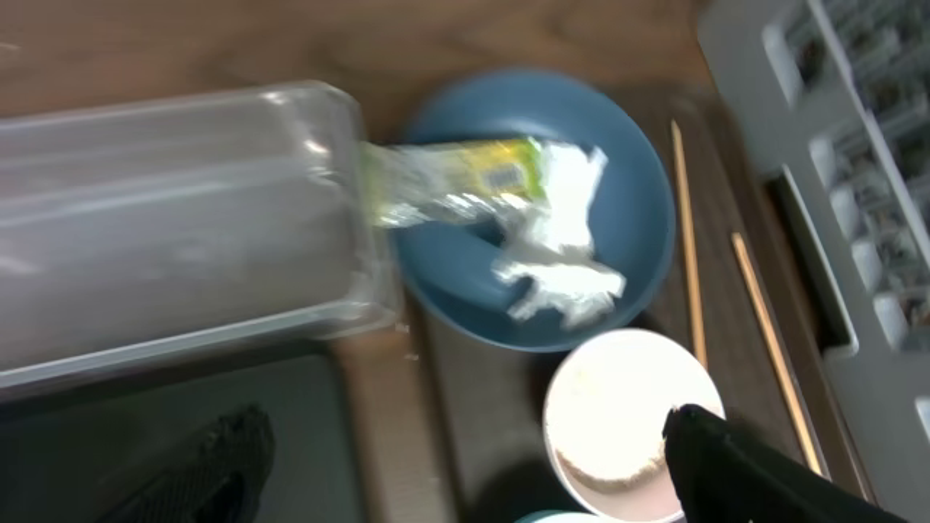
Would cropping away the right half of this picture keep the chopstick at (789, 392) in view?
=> no
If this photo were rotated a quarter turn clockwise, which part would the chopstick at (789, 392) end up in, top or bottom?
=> bottom
